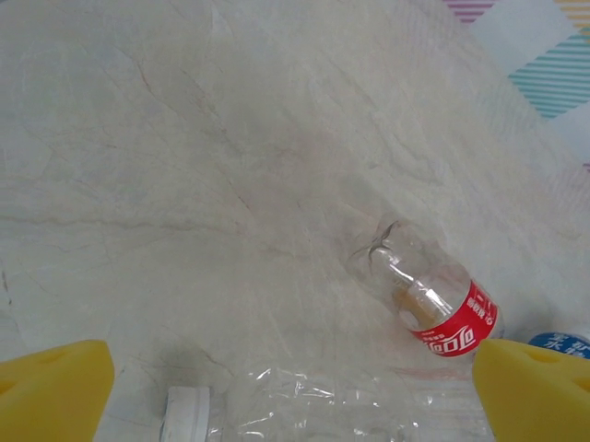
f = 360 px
The red label - right of the hand or not? Write 1 for yes and 0 for no.

1

how far do the fingers have to go forward to get to the red label
Measure in millimeters. A rough figure will do. Tell me briefly.

116mm more.

